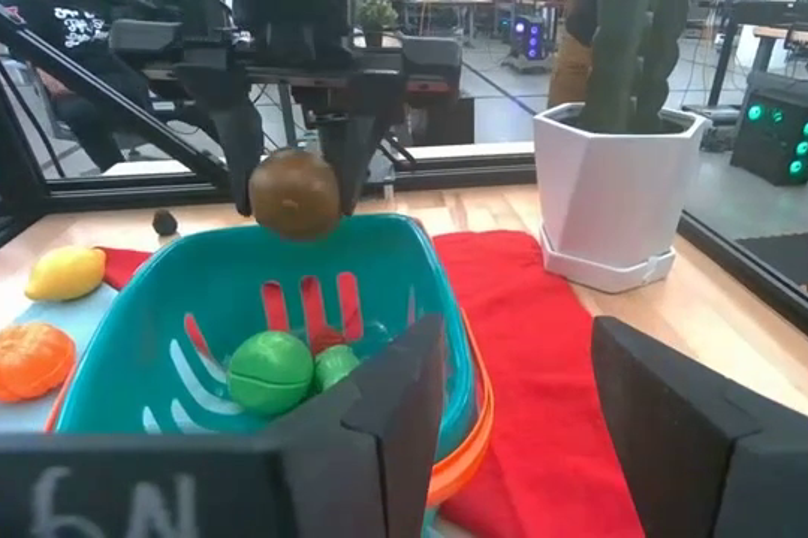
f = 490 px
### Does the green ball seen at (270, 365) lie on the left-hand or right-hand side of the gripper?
The answer is left.

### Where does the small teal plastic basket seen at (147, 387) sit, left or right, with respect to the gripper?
Going by the photo, left.

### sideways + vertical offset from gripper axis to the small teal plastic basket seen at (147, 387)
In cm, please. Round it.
You'd move 18 centimeters left and 9 centimeters down.

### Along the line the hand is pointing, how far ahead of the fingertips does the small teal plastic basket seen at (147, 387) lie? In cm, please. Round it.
11 centimeters more.

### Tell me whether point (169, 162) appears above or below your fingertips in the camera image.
Point (169, 162) appears above the fingertips in the camera image.

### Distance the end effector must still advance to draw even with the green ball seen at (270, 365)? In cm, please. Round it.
About 15 centimeters.

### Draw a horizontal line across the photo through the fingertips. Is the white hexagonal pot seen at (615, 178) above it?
Yes.

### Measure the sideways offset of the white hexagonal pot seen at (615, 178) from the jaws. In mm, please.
Looks like 104 millimeters right.

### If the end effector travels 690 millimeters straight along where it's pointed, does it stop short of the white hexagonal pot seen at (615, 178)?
no

